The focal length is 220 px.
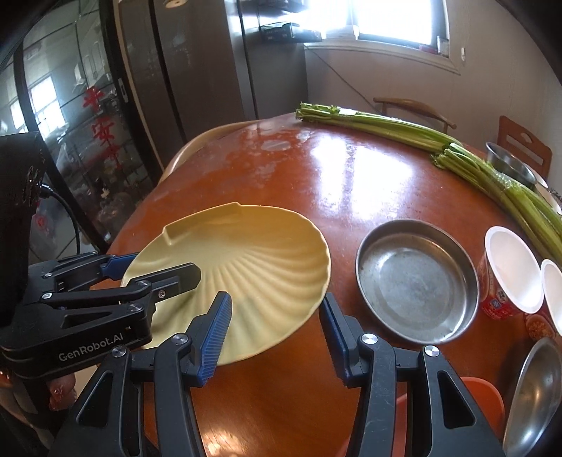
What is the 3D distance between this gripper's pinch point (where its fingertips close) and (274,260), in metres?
0.034

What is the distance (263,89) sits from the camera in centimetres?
79.4

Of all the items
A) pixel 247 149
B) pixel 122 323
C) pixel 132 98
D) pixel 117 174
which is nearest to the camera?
pixel 122 323

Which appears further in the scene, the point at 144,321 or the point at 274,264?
the point at 274,264

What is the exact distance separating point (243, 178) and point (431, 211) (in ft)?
0.946

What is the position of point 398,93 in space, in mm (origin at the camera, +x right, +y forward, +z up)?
(683, 870, 829)

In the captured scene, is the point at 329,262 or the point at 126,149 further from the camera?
the point at 126,149

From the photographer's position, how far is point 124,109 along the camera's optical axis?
1.040 meters

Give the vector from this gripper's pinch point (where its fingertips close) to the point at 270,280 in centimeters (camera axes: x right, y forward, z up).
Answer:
(-0.6, 1.5, 1.0)

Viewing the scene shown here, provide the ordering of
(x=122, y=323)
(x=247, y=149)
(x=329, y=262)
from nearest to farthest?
(x=122, y=323), (x=329, y=262), (x=247, y=149)

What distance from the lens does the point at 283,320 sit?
0.118 meters

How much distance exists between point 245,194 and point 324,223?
0.398ft

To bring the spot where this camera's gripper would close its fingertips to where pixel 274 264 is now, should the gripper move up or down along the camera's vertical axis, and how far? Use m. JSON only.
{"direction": "up", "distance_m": 0.020}

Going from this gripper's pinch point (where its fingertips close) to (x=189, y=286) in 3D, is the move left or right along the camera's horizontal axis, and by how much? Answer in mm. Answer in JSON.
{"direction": "left", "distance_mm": 62}

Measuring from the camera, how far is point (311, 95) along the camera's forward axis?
1.140 meters

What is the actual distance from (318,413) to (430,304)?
5.50 inches

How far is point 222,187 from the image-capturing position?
1.051 feet

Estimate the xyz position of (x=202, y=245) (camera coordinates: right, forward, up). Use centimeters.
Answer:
(-6.3, 17.7, -0.4)

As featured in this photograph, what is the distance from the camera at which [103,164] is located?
3.528 feet

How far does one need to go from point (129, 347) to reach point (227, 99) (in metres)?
0.934

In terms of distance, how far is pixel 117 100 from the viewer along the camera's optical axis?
0.939 metres

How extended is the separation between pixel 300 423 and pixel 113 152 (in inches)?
69.01

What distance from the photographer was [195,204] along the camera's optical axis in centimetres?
30.0

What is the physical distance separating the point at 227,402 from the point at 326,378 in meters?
0.080

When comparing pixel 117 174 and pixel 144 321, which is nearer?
pixel 144 321

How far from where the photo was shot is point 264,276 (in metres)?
0.148

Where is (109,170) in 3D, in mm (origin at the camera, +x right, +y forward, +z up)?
(-1215, 1154, 505)
